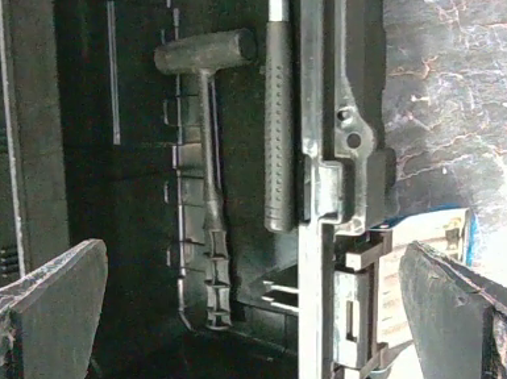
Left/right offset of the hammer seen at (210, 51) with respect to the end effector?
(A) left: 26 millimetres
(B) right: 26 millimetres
(A)
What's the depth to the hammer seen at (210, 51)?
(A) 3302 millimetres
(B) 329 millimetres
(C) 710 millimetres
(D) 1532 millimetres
(B)
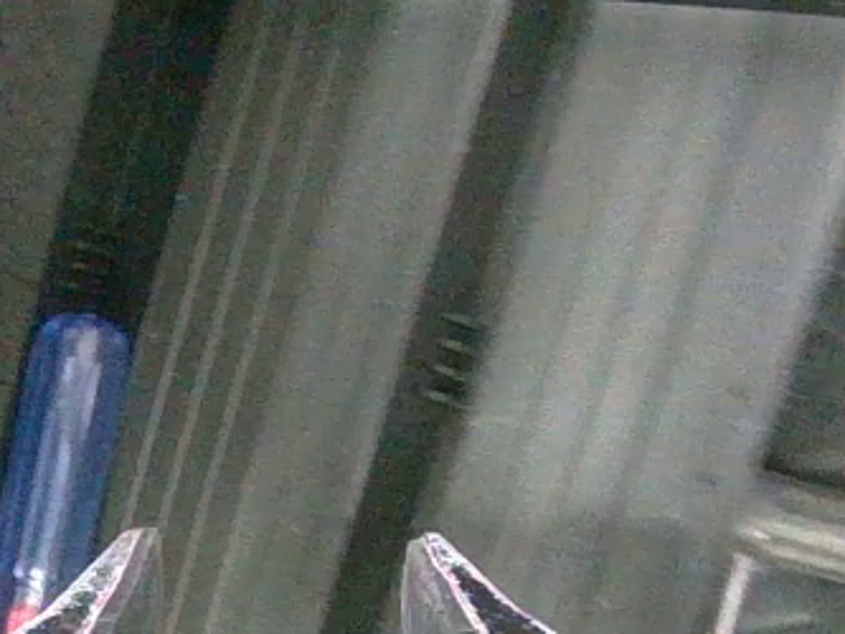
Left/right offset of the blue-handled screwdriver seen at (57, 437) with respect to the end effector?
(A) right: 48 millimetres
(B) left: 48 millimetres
(B)
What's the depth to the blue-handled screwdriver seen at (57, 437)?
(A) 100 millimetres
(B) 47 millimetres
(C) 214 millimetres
(C)
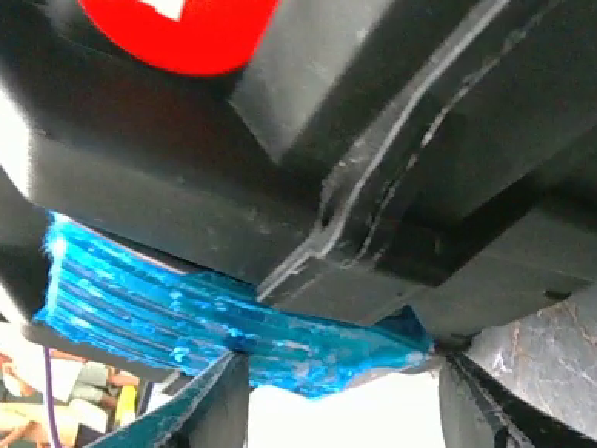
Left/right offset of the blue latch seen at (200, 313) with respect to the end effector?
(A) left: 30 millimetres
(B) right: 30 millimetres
(A)
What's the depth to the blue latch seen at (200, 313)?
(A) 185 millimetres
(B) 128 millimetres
(B)
